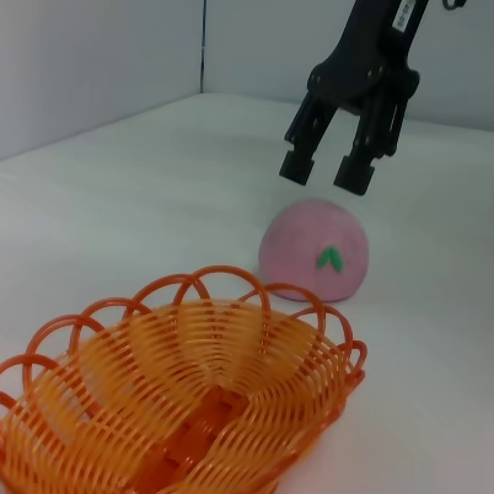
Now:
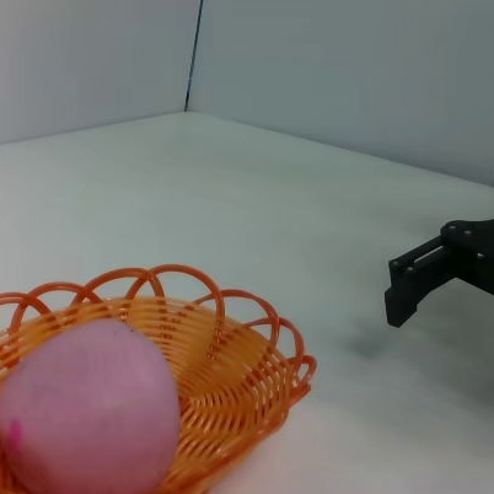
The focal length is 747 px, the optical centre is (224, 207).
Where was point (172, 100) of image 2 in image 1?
[187, 82]
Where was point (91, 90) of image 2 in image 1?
[107, 84]
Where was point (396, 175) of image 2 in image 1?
[420, 132]
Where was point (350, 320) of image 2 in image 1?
[393, 293]
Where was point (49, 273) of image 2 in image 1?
[94, 280]
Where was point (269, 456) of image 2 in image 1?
[331, 443]
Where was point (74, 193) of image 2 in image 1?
[105, 193]
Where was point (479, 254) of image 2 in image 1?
moved
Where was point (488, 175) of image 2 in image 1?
out of view
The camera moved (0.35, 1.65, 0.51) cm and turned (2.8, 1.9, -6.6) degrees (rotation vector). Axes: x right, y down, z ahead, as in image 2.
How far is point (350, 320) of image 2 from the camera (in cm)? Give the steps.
Same point in image 1: (393, 293)
Lens distortion: small
With the camera's turn undone = (393, 293) rotated by (-2.8, -1.9, 6.6) degrees = (355, 347)
Parallax in y = 347 − 320 = 27 px
Pixels from centre = 347 − 207 = 140 px
Depth = (focal length × move down − pixels from centre × move ahead) ÷ parallax = (747 × 1.65 − 140 × 0.51) ÷ 27 = (1232.55 − 71.4) ÷ 27 = 1161.15 ÷ 27 = 43.0 cm
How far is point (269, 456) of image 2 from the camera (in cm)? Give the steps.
Same point in image 1: (331, 443)
Lens distortion: small
With the camera's turn undone = (331, 443) rotated by (-2.8, -1.9, 6.6) degrees = (277, 492)
Parallax in y = 492 − 456 = 36 px
Pixels from centre = 492 − 207 = 285 px
Depth = (focal length × move down − pixels from centre × move ahead) ÷ parallax = (747 × 1.65 − 285 × 0.51) ÷ 36 = (1232.55 − 145.35) ÷ 36 = 1087.2 ÷ 36 = 30.2 cm
